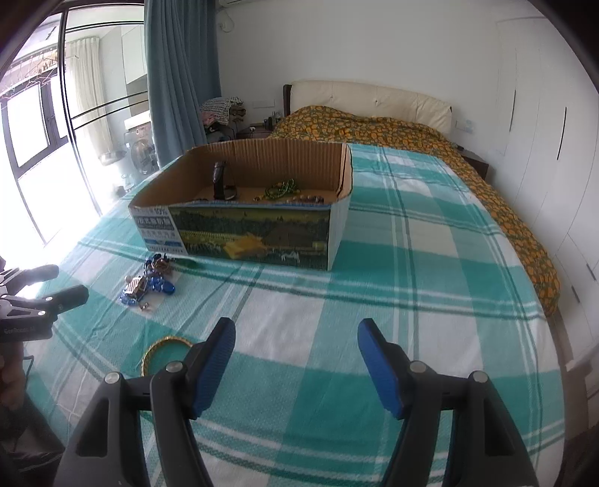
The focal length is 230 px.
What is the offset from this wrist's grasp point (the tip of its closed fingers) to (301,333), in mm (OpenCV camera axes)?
(4, 32, 76)

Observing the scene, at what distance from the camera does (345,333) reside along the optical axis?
0.202m

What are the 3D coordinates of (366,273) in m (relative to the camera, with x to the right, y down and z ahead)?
(0.082, 0.017, 0.254)

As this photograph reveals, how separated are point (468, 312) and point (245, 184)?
416 mm

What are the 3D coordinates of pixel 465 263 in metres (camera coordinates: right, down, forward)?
(0.234, 0.006, 0.254)

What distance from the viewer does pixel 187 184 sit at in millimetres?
385

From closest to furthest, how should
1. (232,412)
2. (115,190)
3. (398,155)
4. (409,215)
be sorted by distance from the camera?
(232,412)
(409,215)
(398,155)
(115,190)

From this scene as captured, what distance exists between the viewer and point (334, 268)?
0.263 metres

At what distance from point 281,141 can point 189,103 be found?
1.783 meters

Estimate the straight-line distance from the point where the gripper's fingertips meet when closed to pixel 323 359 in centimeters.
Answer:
7.8

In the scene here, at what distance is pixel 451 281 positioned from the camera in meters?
0.236

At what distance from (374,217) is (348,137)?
1.674 metres

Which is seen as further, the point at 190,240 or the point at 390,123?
the point at 390,123

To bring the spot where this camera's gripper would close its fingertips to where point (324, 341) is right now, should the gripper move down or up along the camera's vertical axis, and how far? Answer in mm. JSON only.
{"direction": "down", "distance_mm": 38}

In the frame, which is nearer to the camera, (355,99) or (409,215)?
(409,215)

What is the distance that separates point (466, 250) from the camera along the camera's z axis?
272 mm

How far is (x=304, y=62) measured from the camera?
1713 mm

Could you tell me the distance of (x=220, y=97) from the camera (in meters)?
2.035

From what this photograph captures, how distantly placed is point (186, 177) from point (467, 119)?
9.203 ft

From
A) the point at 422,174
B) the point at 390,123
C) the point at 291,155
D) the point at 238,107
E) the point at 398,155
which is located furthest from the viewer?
the point at 238,107

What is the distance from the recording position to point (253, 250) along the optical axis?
0.258m

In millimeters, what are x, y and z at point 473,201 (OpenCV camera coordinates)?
(384, -124, 377)

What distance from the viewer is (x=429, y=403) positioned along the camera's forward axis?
1.99 inches

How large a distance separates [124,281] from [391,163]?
2.012 ft

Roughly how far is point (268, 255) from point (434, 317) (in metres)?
0.195

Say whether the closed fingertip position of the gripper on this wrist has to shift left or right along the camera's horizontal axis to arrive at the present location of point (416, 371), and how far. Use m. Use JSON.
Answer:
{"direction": "right", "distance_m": 0.042}

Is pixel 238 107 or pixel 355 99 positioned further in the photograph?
pixel 238 107
